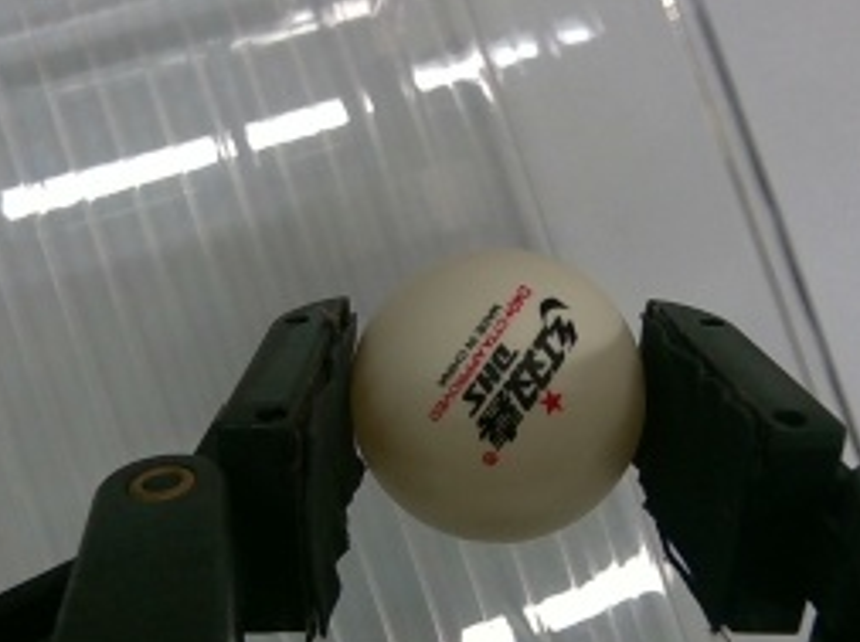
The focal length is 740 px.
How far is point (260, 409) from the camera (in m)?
0.072
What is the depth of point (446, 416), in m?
0.076
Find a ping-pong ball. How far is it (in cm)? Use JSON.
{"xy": [494, 361], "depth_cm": 7.6}
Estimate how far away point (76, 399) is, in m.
0.150
